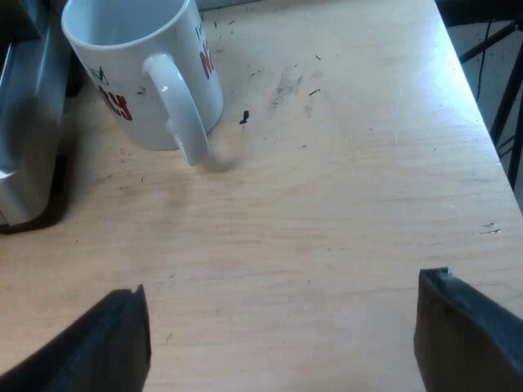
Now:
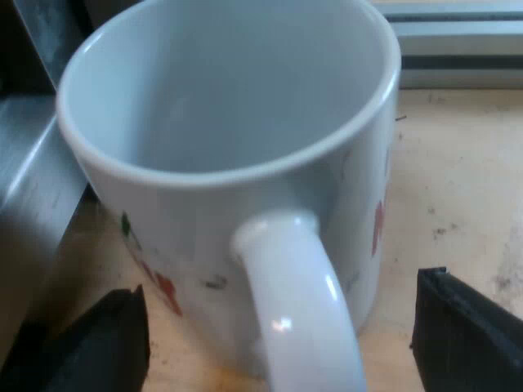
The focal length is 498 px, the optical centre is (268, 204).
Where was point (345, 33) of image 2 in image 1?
out of view
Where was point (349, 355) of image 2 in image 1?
[185, 91]
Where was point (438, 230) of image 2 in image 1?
[251, 74]
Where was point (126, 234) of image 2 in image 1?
[101, 79]
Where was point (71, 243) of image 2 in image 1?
[64, 119]
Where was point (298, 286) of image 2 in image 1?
[166, 73]
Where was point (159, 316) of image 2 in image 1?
[121, 138]
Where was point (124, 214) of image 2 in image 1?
[100, 66]
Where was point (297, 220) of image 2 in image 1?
[164, 55]
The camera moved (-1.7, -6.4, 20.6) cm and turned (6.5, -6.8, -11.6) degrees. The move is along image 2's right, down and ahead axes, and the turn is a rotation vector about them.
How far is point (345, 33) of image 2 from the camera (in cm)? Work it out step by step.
In image 1: out of view, so can't triangulate
Depth ≈ 13.7 cm
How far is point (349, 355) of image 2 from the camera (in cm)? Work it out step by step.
In image 1: (185, 91)
Lens distortion: small
Without the rotation = (185, 91) rotated by (-6.5, 6.8, 11.6) degrees = (264, 142)
Parallax in y = 142 - 355 = -213 px
Pixels from centre = 142 - 204 = -62 px
Depth = (focal length · move down - pixels from centre · move ahead) / parallax = (498 · (-6.4) - (-62) · 20.6) / (-213) = (-3187.2 - (-1277.2)) / (-213) = -1910 / (-213) = 9.0 cm
